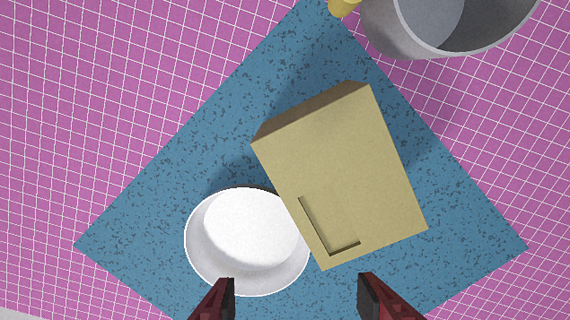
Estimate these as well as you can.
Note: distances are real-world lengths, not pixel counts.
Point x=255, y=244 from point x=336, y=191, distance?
5.2 inches
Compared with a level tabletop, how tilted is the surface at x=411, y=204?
0 deg
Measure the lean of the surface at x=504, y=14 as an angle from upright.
0 deg
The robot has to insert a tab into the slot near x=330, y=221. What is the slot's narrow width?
0.9 inches
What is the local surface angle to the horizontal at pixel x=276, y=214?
0 deg
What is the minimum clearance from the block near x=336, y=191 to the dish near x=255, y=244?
0.2 inches
